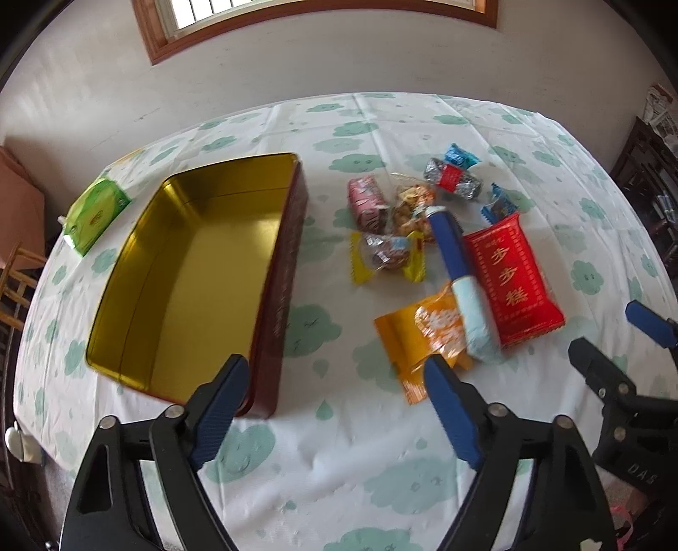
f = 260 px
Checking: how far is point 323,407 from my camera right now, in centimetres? 16.7 centimetres or so.
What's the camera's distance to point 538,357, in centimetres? About 16.3 centimetres from the camera.
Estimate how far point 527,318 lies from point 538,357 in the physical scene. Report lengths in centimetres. It's about 4.3 centimetres.
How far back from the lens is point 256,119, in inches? Looks like 16.0 inches.
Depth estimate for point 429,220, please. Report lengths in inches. 7.3 inches or so.
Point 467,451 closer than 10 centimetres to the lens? yes
